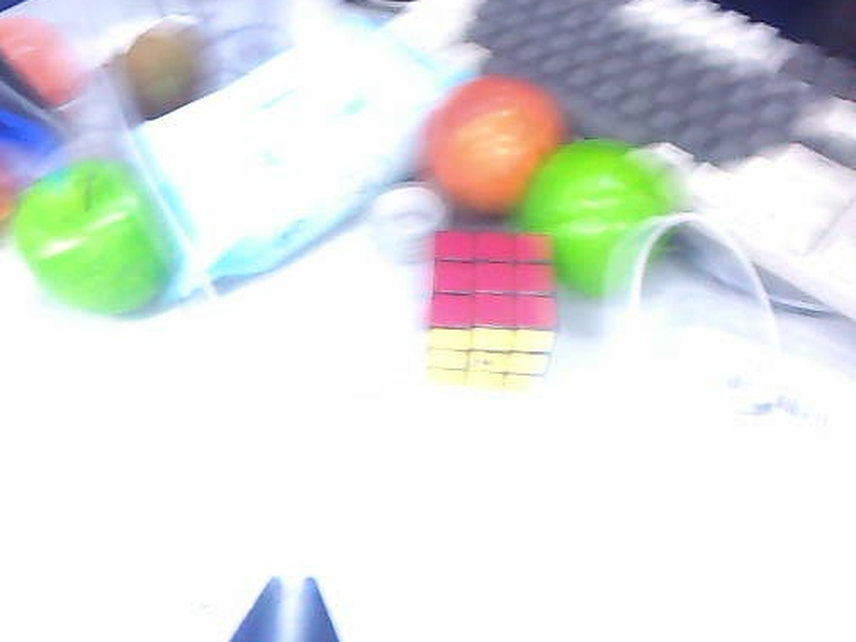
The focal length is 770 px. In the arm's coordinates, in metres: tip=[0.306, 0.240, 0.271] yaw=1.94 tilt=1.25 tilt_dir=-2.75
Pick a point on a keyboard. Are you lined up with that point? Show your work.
Keyboard: at (778, 129)
Going straight down, the gripper lands: below the picture
Gap right in the picture ~ 0.216 m
Gap up in the picture ~ 0.306 m
Picture right, in the arm's axes = (cos(yaw), sin(yaw)) = (cos(1.94), sin(1.94)) = (-0.361, 0.933)
Picture up, in the arm's axes = (-sin(yaw), cos(yaw)) = (-0.933, -0.361)
Move = gap right * picture right + gap up * picture up = 0.216 * (-0.361, 0.933) + 0.306 * (-0.933, -0.361) = (-0.363, 0.091) m
New position = tip + move = (0.306, 0.240) + (-0.363, 0.091) = (-0.057, 0.331) m
Distance to move = sqrt((-0.363)**2 + 0.091**2) = 0.374 m
Lined up (within 0.02 m)? 0.374 >= 0.02, so no
